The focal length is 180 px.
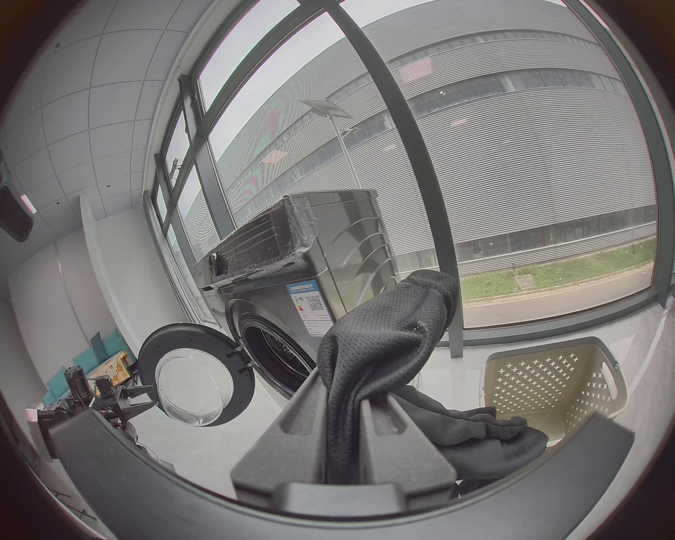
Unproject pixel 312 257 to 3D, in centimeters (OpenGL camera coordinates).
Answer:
(-3.6, 1.7, -26.4)

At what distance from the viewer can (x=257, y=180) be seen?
3.739 feet

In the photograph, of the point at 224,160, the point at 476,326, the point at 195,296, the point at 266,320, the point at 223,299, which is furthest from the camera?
the point at 195,296

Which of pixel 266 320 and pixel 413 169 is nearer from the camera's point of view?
pixel 266 320

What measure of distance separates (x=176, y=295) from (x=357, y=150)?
4134 millimetres

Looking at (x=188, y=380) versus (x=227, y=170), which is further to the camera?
(x=227, y=170)

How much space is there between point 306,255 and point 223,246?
0.805 ft

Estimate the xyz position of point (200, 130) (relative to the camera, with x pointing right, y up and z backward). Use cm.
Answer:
(-127.5, 129.1, -117.7)

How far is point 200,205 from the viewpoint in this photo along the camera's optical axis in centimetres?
164.1

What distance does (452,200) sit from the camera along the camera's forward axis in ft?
2.172

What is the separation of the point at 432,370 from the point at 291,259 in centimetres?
88.6

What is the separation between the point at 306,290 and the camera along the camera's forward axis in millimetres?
286

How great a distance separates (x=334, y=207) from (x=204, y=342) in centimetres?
61.4

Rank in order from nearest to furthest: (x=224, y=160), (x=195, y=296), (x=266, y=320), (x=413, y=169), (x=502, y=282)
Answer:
(x=266, y=320), (x=413, y=169), (x=502, y=282), (x=224, y=160), (x=195, y=296)

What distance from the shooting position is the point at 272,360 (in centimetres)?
63.1

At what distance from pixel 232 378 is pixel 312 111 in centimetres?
127.6

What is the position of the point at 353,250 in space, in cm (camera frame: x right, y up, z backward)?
(3.1, 3.8, -36.3)

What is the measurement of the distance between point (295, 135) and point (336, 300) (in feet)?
3.339

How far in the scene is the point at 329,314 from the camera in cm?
28.5

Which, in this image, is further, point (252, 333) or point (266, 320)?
point (252, 333)

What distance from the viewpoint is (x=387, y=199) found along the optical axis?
77.8cm

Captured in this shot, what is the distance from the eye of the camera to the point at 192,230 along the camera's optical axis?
2.016 metres

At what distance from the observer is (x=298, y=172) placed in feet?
3.128
